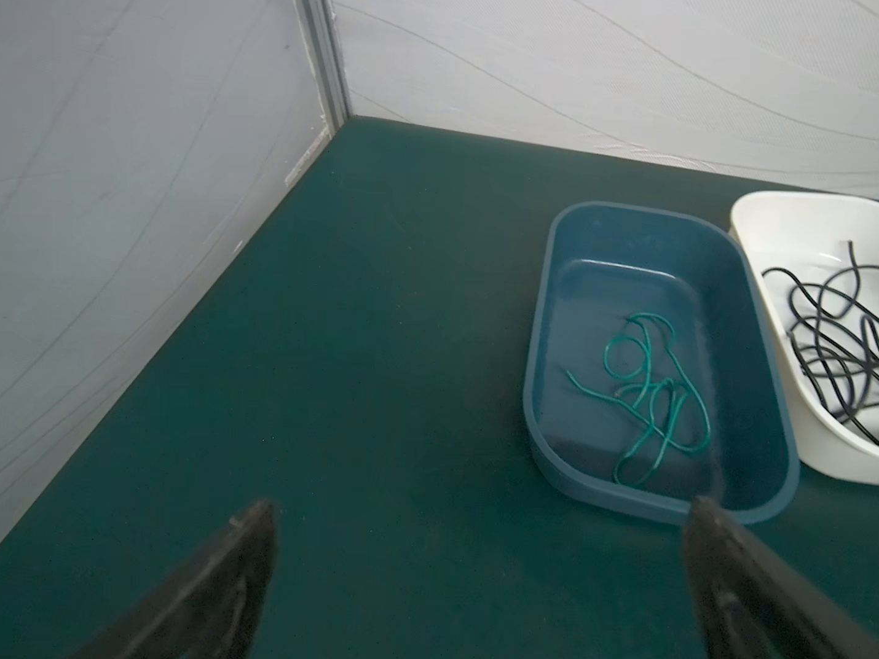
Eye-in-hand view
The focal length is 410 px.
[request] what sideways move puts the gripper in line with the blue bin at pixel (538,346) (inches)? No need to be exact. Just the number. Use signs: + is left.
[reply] -2
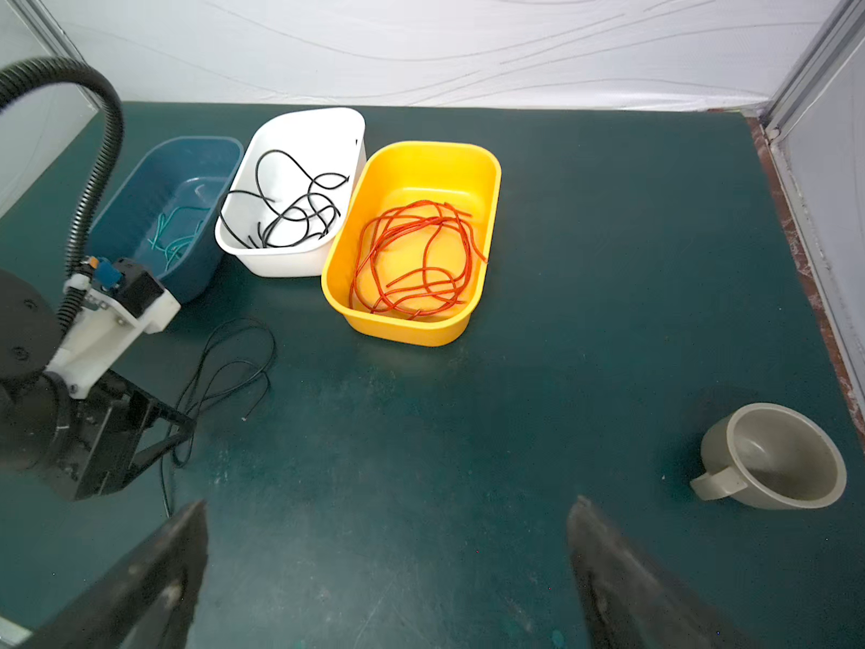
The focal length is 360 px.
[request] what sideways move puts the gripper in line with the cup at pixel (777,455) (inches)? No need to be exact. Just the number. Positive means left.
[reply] -12
